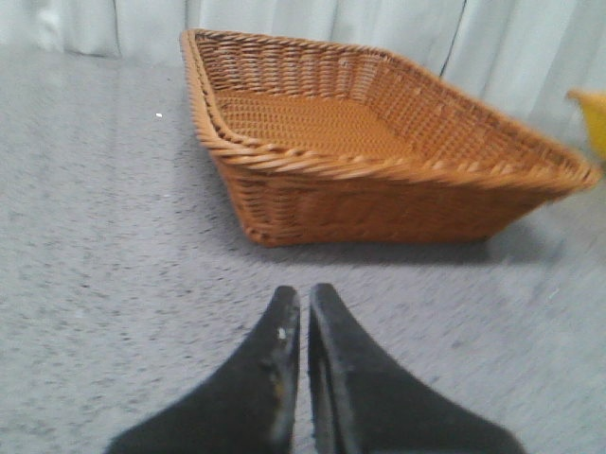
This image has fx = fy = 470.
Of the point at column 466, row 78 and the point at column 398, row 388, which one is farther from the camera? point at column 466, row 78
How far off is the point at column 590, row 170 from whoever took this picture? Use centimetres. 28.5
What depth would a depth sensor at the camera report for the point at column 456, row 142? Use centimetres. 39.0
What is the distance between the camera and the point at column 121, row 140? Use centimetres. 36.6
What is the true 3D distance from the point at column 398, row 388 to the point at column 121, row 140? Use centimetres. 34.6
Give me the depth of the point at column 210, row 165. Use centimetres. 35.3
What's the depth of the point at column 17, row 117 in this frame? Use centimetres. 37.2
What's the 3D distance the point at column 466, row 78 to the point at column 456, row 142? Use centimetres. 32.5
